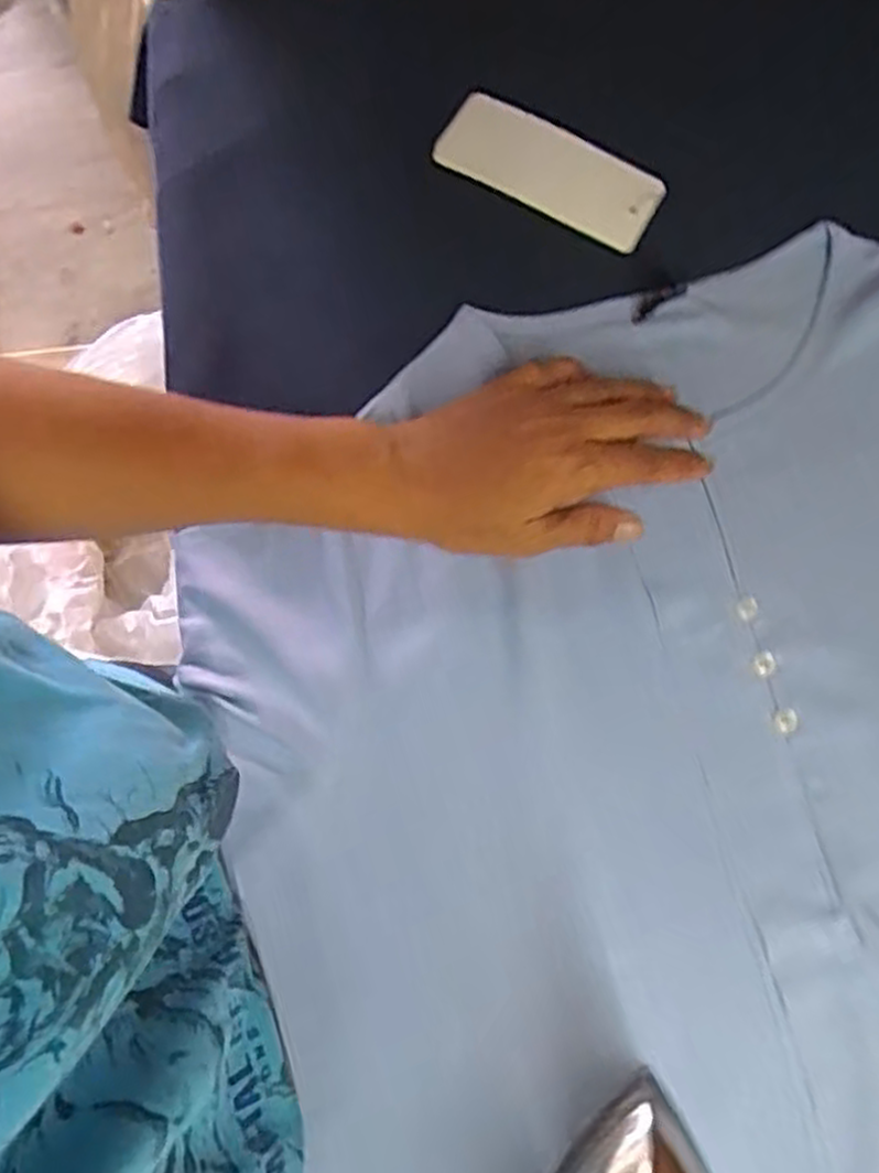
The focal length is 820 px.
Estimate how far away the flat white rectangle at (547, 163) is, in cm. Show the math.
Edge pixels: (449, 121), (651, 220)
Physical size ≈ 12.0 cm
Size in pixels = sqrt((651 - 449)^2 + (220 - 121)^2) = 225 px
Depth = focal length * physical size / size in pixels = 820 * 12.0 / 225 = 43.7 cm
